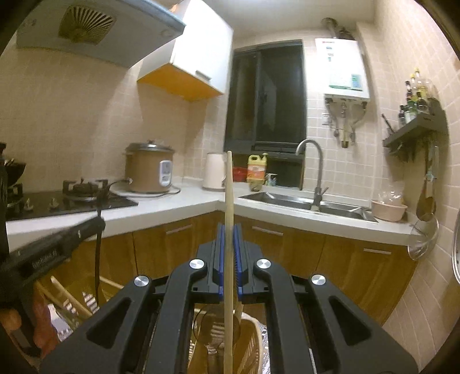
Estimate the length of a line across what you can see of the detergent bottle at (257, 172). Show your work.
Physical size ≈ 15.6 cm
Edge pixels: (247, 171), (266, 173)
Apparent size = √((266 - 247)² + (173 - 171)²) = 19 px
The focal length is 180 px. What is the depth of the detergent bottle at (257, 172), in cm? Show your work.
Distance = focal length · physical size / apparent size = 180 · 15.6 / 19 = 147.8 cm
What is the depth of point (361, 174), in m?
0.969
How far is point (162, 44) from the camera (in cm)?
62.7
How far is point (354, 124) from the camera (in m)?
0.936
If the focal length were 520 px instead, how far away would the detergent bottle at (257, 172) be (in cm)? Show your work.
Distance = focal length · physical size / apparent size = 520 · 15.6 / 19 = 426.9 cm
